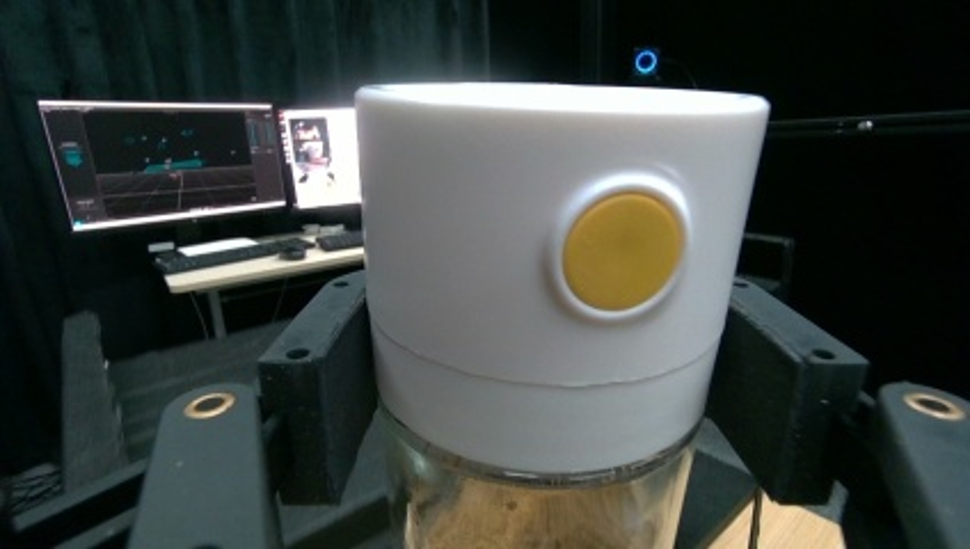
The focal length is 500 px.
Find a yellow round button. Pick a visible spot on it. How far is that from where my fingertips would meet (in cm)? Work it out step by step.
Where the fingertips would meet: pixel (527, 307), depth ~ 11.4 cm
Yellow round button: pixel (625, 239), depth ~ 5.2 cm
Forward = object depth - fingertip depth = 5.2 - 11.4 = -6.2 cm
Right of the fingertips ~ 0.5 cm
Down from the fingertips ~ -1.1 cm
Total distance = sqrt(forward**2 + right**2 + down**2) = sqrt((-6.2)**2 + 0.5**2 + (-1.1)**2) = 6.3 cm
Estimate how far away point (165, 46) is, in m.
1.546
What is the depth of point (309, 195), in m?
1.636
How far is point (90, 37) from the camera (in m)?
1.436
